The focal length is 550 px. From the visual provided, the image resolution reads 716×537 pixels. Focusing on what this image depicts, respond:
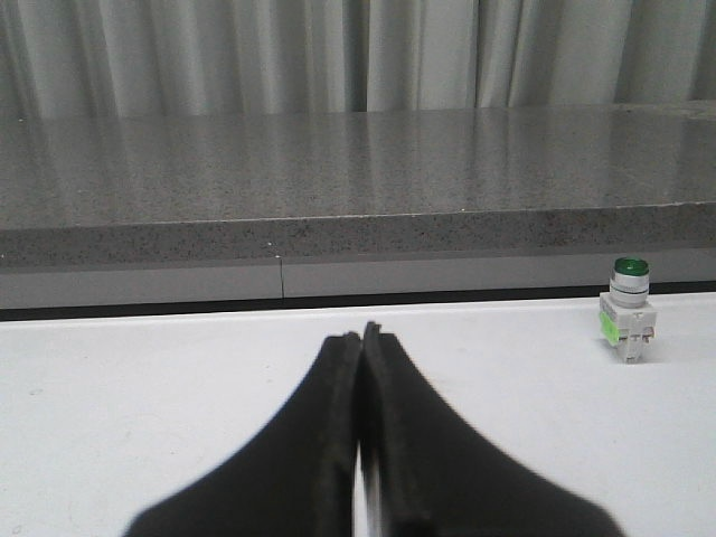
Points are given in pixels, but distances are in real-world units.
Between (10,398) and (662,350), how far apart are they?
52.2 centimetres

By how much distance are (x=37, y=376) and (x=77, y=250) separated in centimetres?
11.9

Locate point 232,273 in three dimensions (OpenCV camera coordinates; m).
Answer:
(-0.124, 0.029, 0.535)

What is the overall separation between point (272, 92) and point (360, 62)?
0.584ft

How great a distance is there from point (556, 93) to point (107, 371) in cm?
99.3

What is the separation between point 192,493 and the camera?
63mm

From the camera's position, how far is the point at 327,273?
0.54 meters

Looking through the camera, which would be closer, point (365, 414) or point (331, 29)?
point (365, 414)

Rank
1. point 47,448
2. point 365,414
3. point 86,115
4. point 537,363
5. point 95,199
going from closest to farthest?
point 365,414 < point 47,448 < point 537,363 < point 95,199 < point 86,115

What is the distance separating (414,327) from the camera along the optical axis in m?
0.51

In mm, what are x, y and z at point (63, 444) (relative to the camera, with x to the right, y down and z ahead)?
(-202, 137, 378)

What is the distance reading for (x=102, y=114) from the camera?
1094 millimetres

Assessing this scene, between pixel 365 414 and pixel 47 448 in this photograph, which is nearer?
pixel 365 414

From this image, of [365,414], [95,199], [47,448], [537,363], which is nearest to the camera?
[365,414]

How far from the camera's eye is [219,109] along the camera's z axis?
1.08 metres

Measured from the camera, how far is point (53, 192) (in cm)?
60.7

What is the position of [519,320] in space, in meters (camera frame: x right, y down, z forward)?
(0.150, 0.072, 0.512)

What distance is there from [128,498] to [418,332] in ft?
0.86

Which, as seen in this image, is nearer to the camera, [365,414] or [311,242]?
[365,414]

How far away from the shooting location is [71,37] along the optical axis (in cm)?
103.5

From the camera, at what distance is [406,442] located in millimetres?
75

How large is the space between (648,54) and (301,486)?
1.27 metres

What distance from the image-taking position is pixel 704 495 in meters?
0.32
